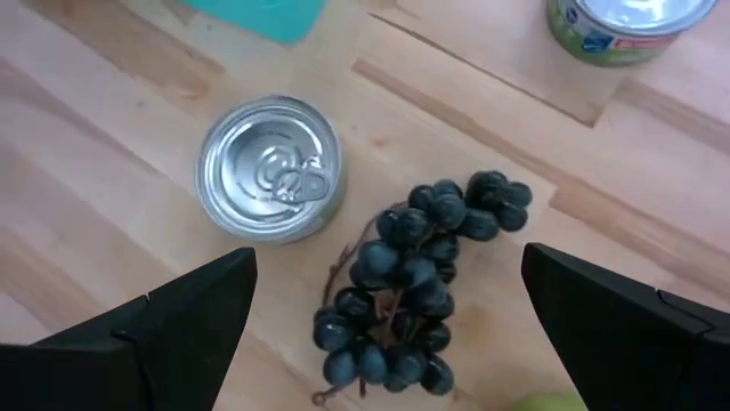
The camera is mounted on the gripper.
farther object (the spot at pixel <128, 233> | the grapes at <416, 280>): The spot at pixel <128, 233>.
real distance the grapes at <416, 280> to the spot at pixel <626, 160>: 16 cm.
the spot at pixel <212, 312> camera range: 8 cm.
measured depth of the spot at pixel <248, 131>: 22 cm.
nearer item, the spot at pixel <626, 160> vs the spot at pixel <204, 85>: The spot at pixel <626, 160>.
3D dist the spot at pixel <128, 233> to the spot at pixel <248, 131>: 12 cm.
